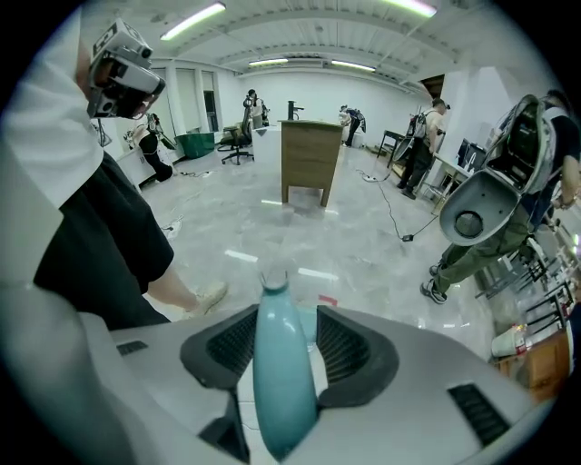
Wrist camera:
How far is the wooden cabinet from me, looking through this camera? Answer in a sentence. It's about 1.04 m away.
